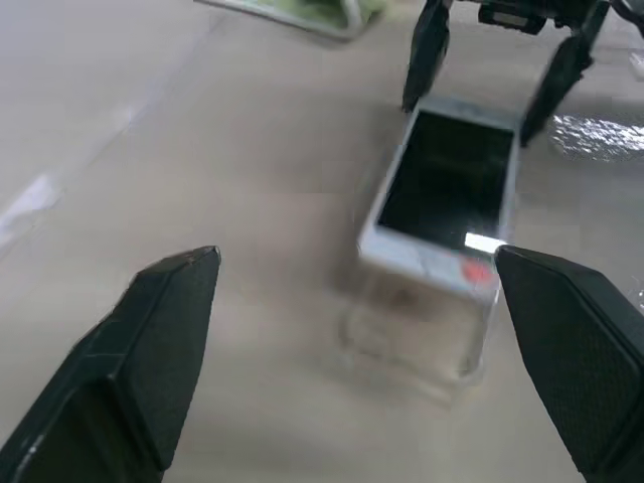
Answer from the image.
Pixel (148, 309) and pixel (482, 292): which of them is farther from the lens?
That would be pixel (482, 292).
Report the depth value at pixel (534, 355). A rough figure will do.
About 83mm from the camera.
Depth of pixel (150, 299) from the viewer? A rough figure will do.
Estimated at 67mm.
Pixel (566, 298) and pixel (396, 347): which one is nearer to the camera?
pixel (566, 298)
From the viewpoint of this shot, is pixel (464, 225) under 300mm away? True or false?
true
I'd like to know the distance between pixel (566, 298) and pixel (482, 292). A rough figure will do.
I'd say 86mm.
